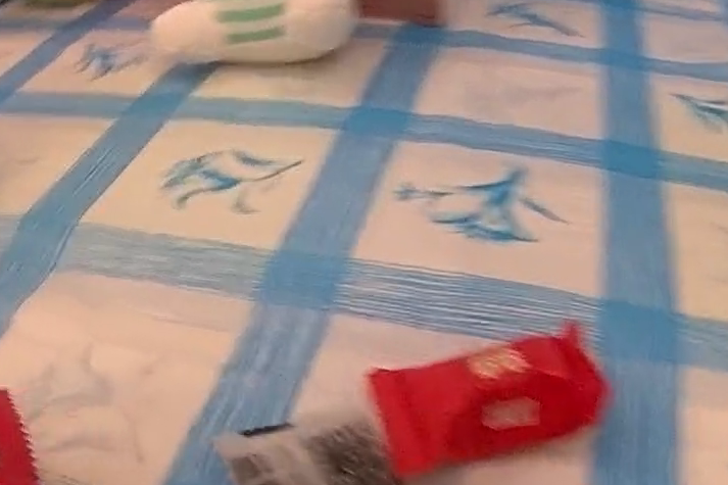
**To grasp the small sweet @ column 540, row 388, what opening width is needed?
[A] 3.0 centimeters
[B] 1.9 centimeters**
[A]

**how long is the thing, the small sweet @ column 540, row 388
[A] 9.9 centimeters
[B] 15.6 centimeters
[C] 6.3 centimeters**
[C]

